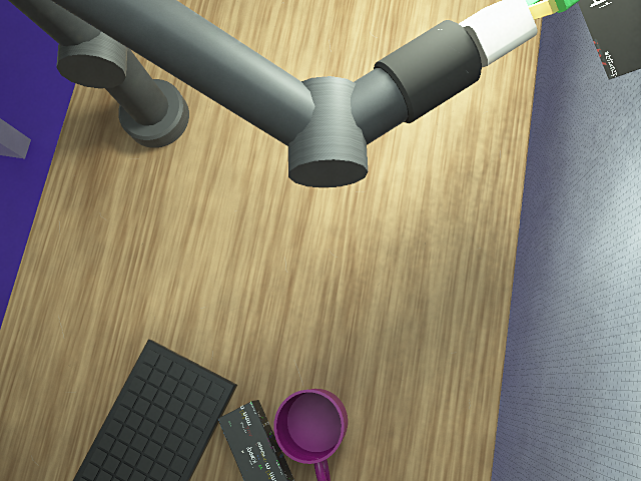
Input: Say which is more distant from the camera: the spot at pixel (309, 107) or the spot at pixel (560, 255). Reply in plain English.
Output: Comparing how far the spot at pixel (309, 107) and the spot at pixel (560, 255) are from the camera, the farther is the spot at pixel (560, 255).
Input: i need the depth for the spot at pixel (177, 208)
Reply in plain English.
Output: The z-distance from the camera to the spot at pixel (177, 208) is 0.785 m.
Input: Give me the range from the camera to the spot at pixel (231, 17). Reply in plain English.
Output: In camera coordinates, the spot at pixel (231, 17) has a depth of 0.850 m.
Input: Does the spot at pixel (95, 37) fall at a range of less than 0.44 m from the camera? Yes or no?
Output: No
